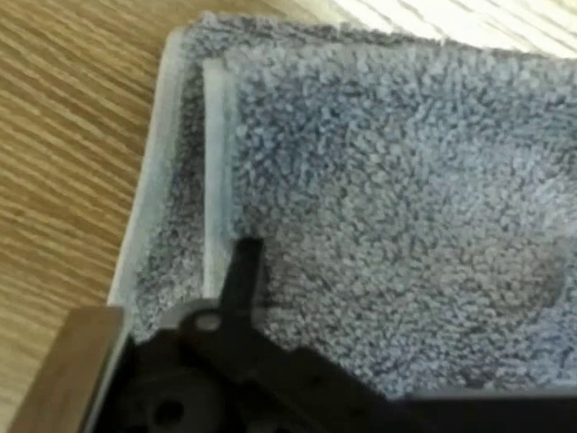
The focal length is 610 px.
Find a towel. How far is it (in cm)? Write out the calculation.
Position in the image: (427, 165)
Edges: (451, 385), (496, 50)
Apparent size = √((496 − 451)² + (385 − 50)²) = 338 px
Physical size ≈ 9.7 cm
Distance from the camera = focal length × physical size / apparent size = 610 × 9.7 / 338 = 17.5 cm
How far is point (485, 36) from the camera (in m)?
0.18
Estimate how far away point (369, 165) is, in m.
0.17
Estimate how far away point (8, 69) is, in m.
0.17
